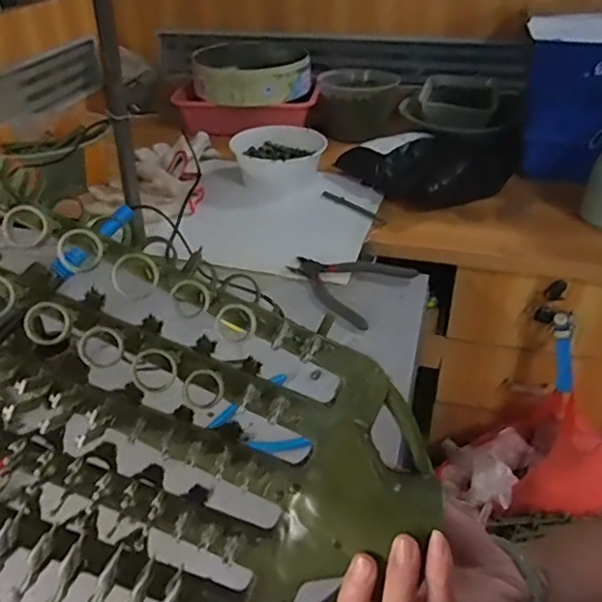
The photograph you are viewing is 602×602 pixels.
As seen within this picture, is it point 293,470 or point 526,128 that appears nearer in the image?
point 293,470

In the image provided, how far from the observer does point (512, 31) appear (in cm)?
120.8

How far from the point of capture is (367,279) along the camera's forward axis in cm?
80.7

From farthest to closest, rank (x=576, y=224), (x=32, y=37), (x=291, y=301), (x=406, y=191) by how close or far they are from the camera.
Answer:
(x=32, y=37)
(x=406, y=191)
(x=576, y=224)
(x=291, y=301)

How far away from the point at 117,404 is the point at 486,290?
27.01 inches

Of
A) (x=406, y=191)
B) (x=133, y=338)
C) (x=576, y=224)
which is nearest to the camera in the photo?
(x=133, y=338)

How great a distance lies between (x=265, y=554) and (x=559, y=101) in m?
0.917

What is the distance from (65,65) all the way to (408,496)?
1.271m

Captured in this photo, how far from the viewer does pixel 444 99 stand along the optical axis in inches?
49.56

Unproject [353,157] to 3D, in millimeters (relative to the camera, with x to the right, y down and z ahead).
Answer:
(96, -263, 1057)

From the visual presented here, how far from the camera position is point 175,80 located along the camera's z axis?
57.94 inches

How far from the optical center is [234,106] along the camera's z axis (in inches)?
46.28

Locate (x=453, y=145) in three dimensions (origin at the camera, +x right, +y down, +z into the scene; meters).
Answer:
(0.272, -0.278, 1.034)

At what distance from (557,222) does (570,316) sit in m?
0.151

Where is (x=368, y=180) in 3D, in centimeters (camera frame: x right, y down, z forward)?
(11.7, -21.0, 100.7)

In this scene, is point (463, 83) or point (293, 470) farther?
point (463, 83)

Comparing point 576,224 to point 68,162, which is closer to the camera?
point 576,224

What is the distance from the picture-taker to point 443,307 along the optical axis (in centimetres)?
91.8

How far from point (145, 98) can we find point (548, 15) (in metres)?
0.925

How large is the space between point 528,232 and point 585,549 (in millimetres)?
582

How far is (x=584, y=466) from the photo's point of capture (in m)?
0.917

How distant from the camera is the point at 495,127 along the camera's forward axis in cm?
103.4

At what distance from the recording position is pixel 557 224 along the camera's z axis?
902 mm
